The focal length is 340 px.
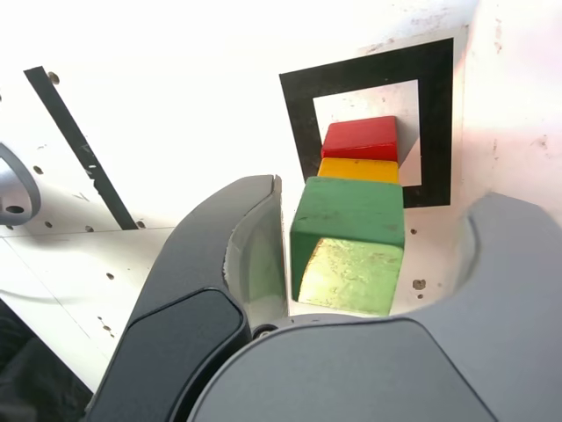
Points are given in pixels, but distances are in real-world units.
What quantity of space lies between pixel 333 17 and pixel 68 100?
0.671 ft

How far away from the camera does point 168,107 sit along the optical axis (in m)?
0.242

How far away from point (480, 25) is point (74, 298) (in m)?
0.488

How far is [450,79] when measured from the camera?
18.9cm

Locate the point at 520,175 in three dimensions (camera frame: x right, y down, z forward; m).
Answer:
(0.150, -0.022, 0.210)

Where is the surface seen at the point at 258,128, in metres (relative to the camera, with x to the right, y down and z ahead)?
(-0.014, -0.056, 0.234)

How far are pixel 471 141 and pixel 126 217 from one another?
0.939ft

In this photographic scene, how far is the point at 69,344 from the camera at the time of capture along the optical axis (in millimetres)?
513

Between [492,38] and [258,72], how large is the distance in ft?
0.419

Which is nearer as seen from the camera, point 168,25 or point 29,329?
point 168,25

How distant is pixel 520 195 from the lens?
8.55 inches

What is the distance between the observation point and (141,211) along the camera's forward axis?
0.309 metres

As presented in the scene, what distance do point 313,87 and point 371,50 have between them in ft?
0.127

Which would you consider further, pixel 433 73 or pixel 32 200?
pixel 32 200

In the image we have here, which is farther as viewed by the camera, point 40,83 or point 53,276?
point 53,276

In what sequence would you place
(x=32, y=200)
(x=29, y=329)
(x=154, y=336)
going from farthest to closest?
(x=29, y=329)
(x=32, y=200)
(x=154, y=336)

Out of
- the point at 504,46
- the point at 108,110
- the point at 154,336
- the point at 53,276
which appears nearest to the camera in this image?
the point at 154,336

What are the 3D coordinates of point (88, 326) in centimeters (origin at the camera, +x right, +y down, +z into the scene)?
(-26.0, 15.7, 46.5)

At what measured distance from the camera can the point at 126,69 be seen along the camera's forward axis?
0.233 metres

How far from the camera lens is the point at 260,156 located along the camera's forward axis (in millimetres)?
246

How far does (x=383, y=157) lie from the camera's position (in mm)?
181

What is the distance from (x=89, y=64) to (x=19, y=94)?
0.078 metres

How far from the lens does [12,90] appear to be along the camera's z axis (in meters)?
0.266
